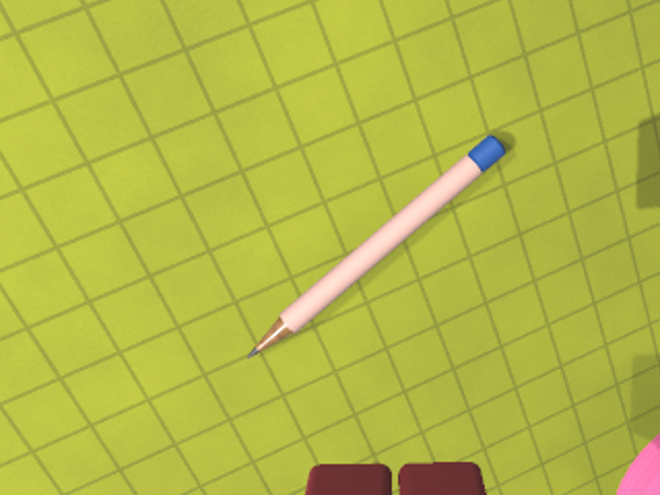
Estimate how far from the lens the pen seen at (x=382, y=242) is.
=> around 19.8 centimeters
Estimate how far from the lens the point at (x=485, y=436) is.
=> around 23.6 centimeters
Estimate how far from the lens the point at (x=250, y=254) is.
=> around 20.1 centimeters
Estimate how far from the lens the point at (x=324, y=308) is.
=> around 20.4 centimeters
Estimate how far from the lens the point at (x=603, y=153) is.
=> around 20.6 centimeters
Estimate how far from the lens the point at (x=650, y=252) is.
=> around 22.1 centimeters
